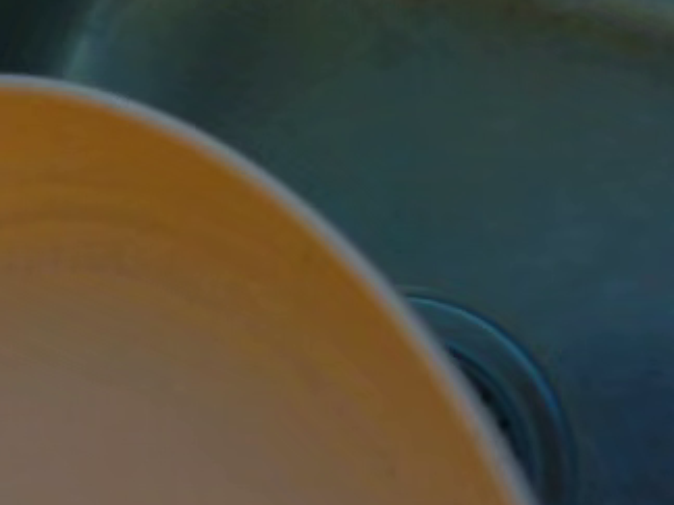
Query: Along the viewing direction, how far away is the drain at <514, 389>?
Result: 39.5 centimeters
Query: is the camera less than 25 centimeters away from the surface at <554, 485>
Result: no
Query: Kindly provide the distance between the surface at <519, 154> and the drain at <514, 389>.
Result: 7.6 centimeters
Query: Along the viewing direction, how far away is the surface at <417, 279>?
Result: 41.7 centimeters
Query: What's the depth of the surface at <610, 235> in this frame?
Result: 39.3 centimeters
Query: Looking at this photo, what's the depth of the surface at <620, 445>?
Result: 38.4 centimeters
